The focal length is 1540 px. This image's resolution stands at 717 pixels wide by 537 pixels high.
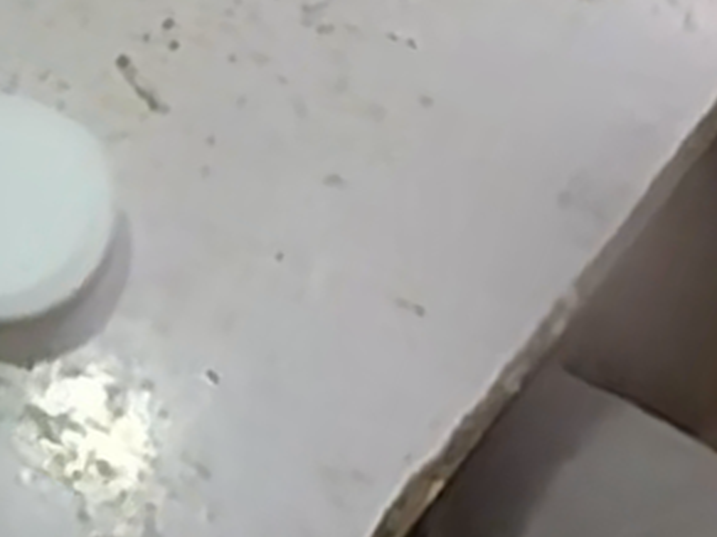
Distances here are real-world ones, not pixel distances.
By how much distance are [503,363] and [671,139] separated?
0.084 m

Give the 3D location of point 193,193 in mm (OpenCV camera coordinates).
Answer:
(-49, -22, 459)

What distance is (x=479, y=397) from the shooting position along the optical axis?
449mm

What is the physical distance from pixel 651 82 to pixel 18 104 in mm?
189

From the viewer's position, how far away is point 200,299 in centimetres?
45.0

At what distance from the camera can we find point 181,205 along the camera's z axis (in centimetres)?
45.7

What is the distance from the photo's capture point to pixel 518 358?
1.485 feet

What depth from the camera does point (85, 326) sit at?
444mm

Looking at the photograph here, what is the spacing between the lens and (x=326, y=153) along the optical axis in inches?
18.33

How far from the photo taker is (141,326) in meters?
0.446

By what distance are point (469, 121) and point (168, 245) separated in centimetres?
9.8

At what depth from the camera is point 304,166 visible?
0.464m

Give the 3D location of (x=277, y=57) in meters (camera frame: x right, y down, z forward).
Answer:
(-0.025, -0.065, 0.473)

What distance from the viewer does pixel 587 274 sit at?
463 millimetres

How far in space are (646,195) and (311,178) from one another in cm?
9.7

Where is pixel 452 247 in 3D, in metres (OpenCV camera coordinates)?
(0.027, -0.007, 0.461)
